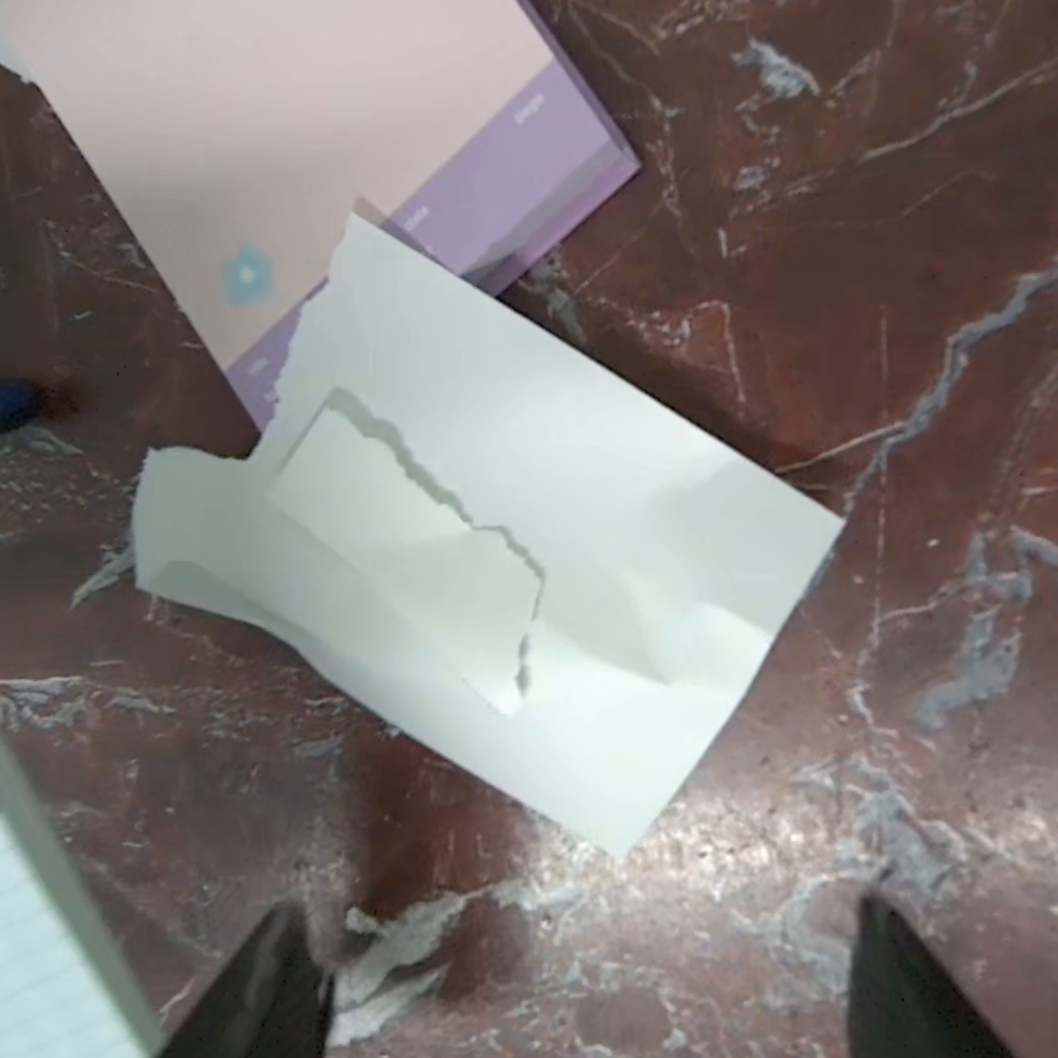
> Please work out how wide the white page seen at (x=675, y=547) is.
Approx. 107 millimeters.
